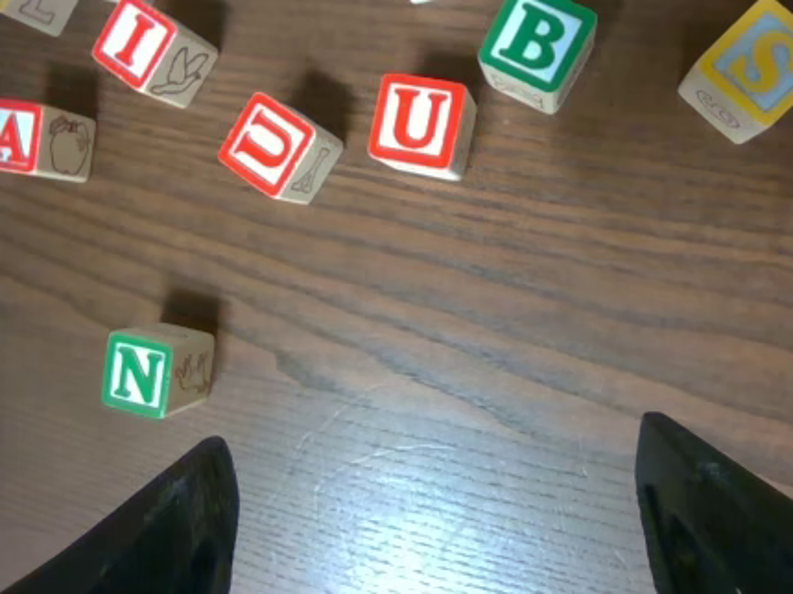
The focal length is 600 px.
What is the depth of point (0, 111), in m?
0.25
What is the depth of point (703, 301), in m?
0.21
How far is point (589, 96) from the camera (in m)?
0.22
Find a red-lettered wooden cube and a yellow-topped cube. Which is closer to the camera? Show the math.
Red-lettered wooden cube: pixel (279, 150), depth ~ 21.8 cm
Yellow-topped cube: pixel (766, 61), depth ~ 18.1 cm
Depths: 18.1 < 21.8
Answer: yellow-topped cube
